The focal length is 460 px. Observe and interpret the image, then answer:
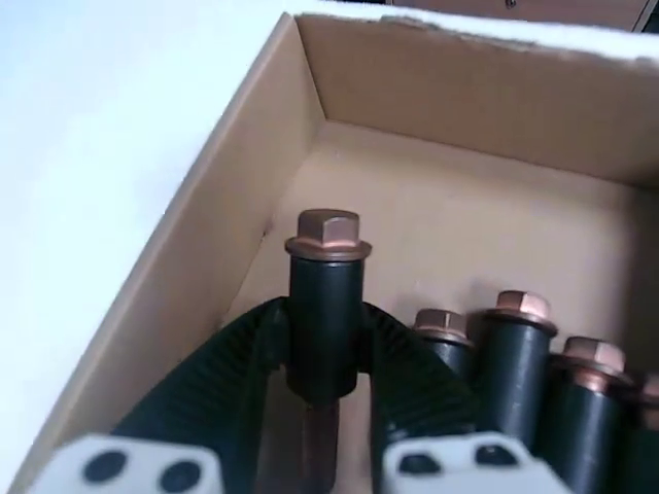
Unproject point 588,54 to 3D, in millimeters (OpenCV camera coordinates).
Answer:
(81, -63, 151)

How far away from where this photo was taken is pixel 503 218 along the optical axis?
0.622 ft

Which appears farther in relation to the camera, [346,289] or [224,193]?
[224,193]

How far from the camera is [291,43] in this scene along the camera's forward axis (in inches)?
7.28

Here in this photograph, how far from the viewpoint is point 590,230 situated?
0.599ft

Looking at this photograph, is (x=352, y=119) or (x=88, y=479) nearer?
(x=88, y=479)

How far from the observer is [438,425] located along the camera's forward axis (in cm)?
8.6

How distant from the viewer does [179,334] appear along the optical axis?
167 mm

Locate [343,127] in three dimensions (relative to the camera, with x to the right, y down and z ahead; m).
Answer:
(0.002, -0.058, 0.222)

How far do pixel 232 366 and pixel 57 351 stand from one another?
0.388 feet

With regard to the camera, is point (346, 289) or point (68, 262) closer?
point (346, 289)

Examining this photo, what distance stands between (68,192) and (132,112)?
0.055m

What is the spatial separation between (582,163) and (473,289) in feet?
0.228

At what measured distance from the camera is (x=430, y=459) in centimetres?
7.8

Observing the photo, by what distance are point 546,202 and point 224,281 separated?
0.134 meters

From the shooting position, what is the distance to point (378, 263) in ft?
0.617

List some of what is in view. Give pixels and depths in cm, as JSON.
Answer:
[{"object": "sleeve", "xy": [324, 279], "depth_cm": 12.1}, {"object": "bolt", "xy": [327, 235], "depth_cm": 12.1}]

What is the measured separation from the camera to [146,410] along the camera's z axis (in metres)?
0.090
